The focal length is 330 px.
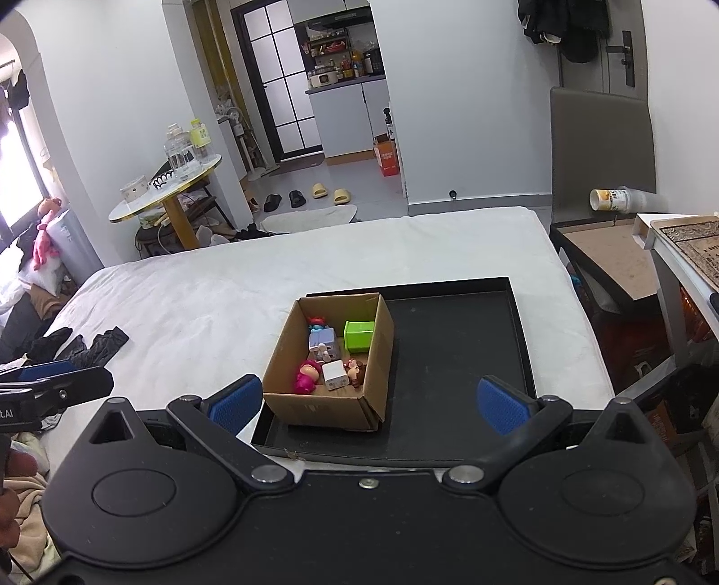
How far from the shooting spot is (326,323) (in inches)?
23.87

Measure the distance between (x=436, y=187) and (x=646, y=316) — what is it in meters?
1.601

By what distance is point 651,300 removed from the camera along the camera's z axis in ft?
1.631

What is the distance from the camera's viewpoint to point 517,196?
5.968ft

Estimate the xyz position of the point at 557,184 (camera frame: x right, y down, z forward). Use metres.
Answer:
(0.570, -0.336, 0.860)

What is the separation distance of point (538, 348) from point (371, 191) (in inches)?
82.36

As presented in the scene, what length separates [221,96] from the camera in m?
2.976

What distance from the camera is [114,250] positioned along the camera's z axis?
1.608 meters

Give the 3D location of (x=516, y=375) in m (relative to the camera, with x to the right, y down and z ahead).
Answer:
(0.238, 0.129, 0.495)

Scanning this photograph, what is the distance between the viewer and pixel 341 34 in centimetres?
258.0

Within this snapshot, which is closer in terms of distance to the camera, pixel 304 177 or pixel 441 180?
pixel 441 180

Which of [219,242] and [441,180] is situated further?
[441,180]

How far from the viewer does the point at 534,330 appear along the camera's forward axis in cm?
55.2

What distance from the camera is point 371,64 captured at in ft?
8.629

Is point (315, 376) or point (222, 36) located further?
point (222, 36)

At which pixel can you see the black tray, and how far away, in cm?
[454, 360], 54.9 cm

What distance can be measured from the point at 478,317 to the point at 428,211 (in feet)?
4.881

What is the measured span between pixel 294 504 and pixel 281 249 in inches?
39.22

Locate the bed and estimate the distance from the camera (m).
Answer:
(202,288), 0.927 m
